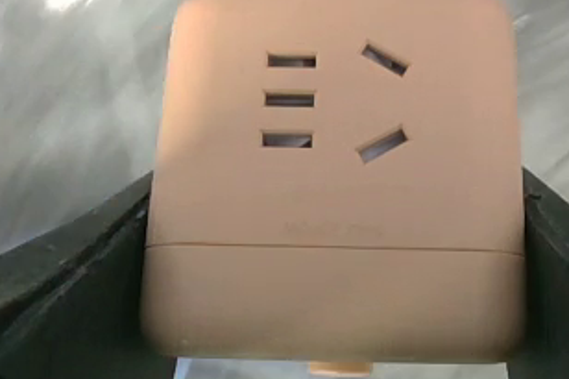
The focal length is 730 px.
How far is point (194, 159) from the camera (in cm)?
10.6
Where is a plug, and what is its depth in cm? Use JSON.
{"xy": [337, 207], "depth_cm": 10.3}
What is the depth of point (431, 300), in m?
0.099
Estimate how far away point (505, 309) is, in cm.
10.0
